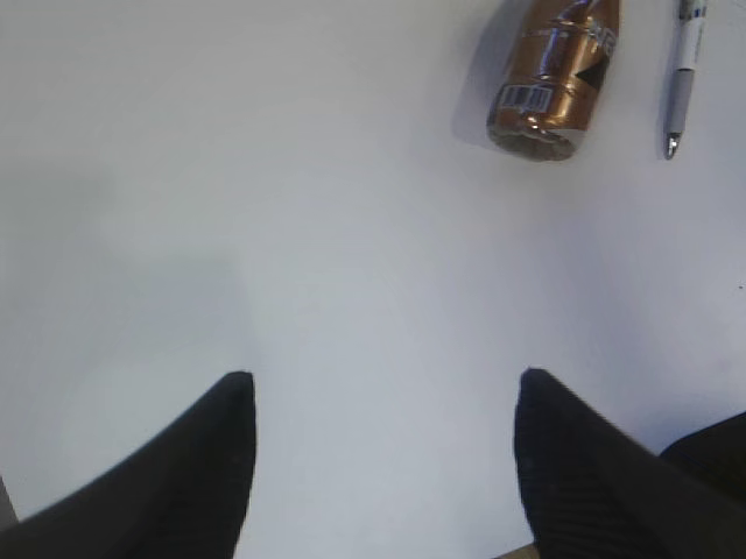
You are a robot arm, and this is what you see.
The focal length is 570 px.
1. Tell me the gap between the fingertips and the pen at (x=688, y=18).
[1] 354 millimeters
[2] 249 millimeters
[1]
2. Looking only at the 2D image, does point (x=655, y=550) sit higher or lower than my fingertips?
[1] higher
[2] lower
[2]
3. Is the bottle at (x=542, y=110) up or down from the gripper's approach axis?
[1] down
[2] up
[2]
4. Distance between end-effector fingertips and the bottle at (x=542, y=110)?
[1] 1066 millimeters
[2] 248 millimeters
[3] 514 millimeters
[2]
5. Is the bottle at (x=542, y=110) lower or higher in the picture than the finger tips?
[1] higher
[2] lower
[1]
